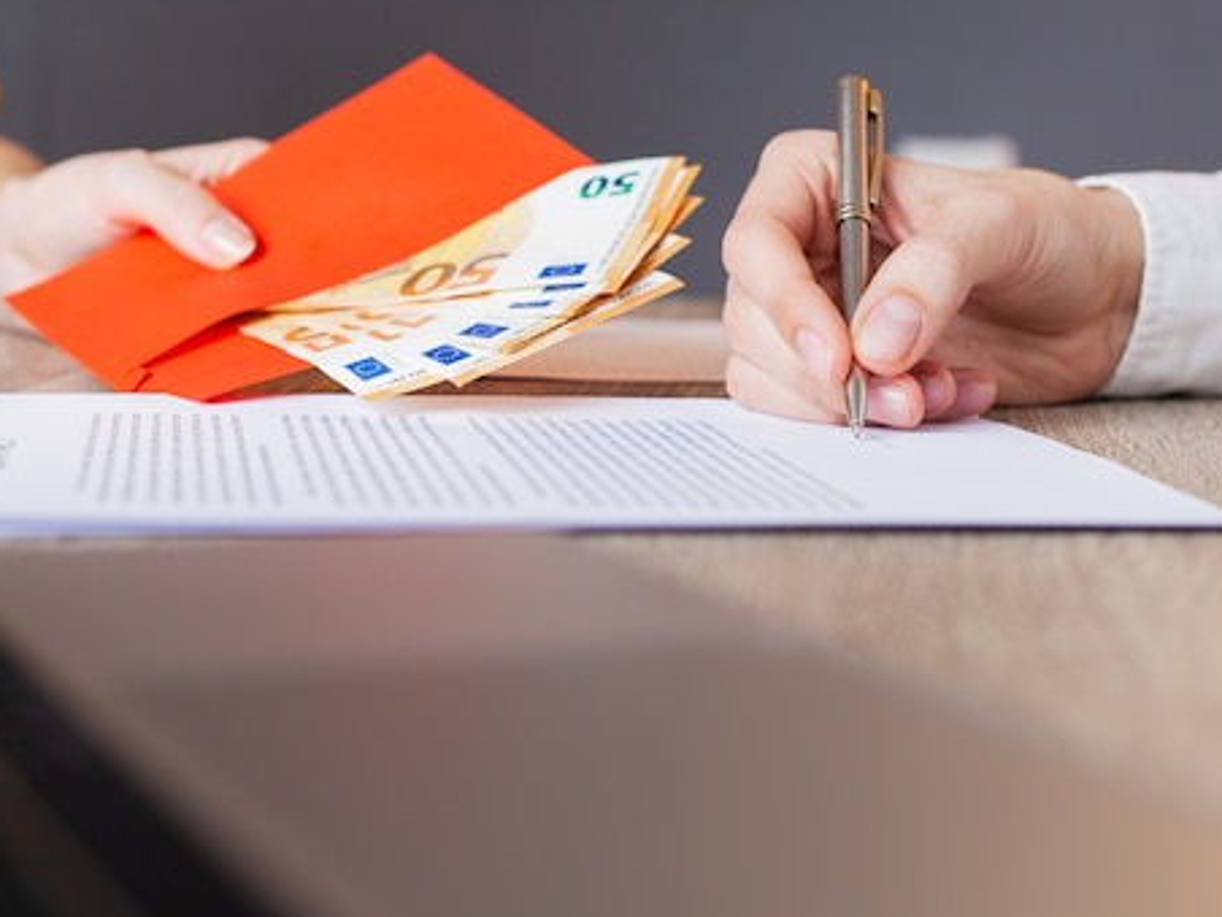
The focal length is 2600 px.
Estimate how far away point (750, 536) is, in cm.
48.0
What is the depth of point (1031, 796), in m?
0.391
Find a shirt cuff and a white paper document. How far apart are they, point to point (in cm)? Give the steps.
Shirt cuff: pixel (1207, 288), depth ~ 67.9 cm
White paper document: pixel (436, 469), depth ~ 52.2 cm
Offset across the image ~ 19.8 cm
Depth offset = 67.9 - 52.2 = 15.7 cm
Total distance = sqrt(offset across the image**2 + depth offset**2) = sqrt(19.8**2 + 15.7**2) = 25.3 cm
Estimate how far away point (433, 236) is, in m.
0.712
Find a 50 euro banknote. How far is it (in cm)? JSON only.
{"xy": [498, 282], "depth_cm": 66.9}
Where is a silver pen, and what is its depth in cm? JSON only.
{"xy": [855, 209], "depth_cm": 63.0}
